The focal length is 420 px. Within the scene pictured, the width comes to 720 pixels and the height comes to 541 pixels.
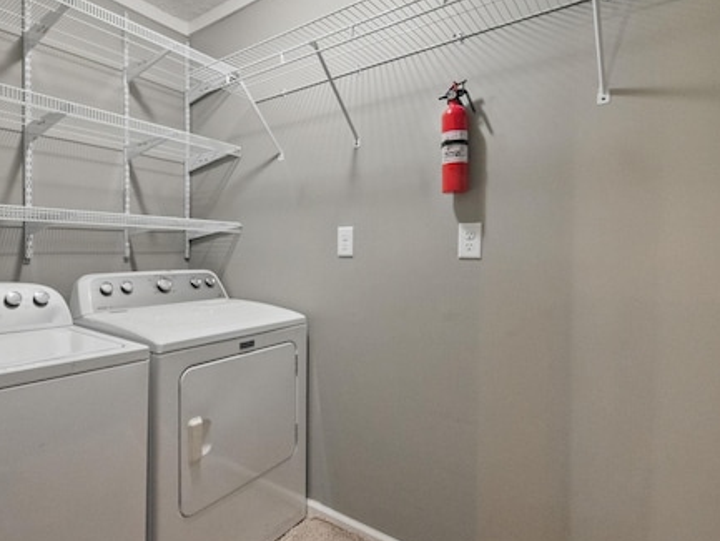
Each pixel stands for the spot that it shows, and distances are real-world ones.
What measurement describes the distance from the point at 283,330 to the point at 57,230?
1149mm

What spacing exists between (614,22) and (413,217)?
0.82 m

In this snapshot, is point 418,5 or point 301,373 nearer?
point 418,5

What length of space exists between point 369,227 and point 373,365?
0.57 m

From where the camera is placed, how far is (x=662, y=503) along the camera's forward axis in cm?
132

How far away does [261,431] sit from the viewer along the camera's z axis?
161 centimetres

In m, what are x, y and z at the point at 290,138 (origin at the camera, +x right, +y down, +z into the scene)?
(-0.34, -0.63, 1.93)

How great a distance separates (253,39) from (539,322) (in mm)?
1830

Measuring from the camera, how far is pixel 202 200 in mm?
2285

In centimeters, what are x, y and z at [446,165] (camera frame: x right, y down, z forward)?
(28, -37, 149)

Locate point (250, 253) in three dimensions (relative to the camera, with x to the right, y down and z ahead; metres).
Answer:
(-0.58, -0.09, 2.09)

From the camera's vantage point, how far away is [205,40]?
2.20m

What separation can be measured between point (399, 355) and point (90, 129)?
1.76 metres

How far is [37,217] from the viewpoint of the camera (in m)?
1.38

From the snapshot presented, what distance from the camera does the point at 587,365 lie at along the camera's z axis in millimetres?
1398

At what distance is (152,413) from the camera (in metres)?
1.23

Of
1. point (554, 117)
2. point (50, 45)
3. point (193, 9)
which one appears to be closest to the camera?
point (554, 117)

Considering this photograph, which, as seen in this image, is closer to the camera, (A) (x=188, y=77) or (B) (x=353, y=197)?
(B) (x=353, y=197)

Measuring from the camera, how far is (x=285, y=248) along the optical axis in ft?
6.47

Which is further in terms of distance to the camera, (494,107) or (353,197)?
(353,197)

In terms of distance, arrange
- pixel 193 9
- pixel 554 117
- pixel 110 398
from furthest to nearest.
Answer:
pixel 193 9 > pixel 554 117 > pixel 110 398

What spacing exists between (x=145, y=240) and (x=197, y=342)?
3.46 feet

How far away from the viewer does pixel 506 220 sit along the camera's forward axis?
58.7 inches
